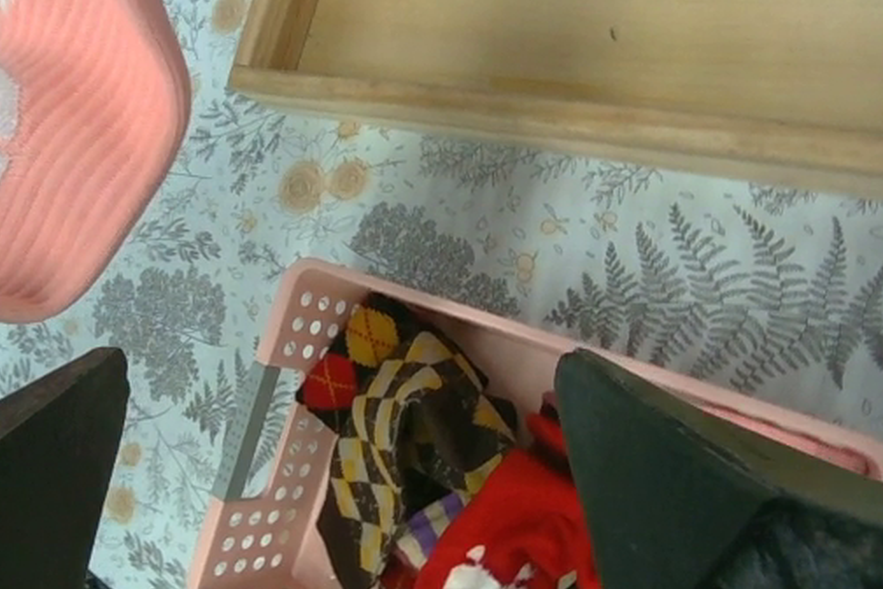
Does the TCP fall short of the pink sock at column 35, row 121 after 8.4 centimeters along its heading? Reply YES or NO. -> NO.
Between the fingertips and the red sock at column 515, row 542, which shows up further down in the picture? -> The red sock at column 515, row 542.
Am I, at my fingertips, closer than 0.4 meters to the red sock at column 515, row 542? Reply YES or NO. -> YES.
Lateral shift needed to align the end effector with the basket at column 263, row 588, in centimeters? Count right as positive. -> -5
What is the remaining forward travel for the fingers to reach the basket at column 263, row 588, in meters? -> 0.06
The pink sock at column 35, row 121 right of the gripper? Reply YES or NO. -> NO.
